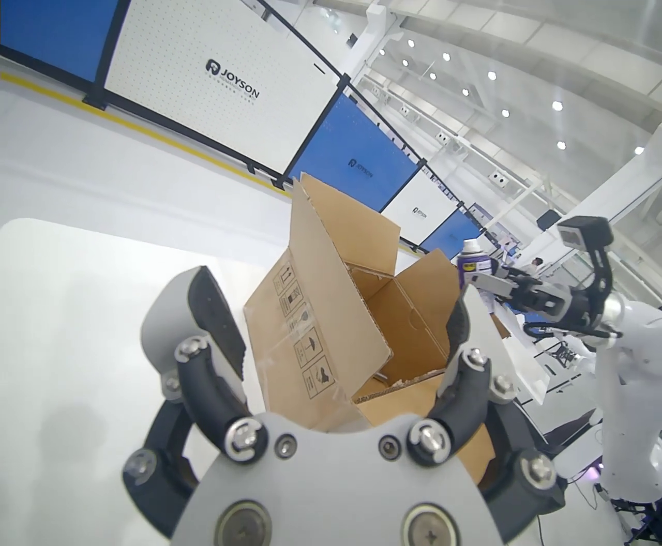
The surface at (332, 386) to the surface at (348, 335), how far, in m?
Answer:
Approx. 0.08 metres.
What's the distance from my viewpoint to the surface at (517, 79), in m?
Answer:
Approx. 4.50 metres.
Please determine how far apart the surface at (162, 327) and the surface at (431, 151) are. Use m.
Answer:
Approx. 7.43 metres.
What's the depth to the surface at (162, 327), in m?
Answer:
Approx. 0.08 metres.
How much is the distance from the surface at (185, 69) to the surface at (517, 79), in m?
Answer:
Approx. 5.94 metres.
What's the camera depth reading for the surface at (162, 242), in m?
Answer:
Approx. 1.21 metres.
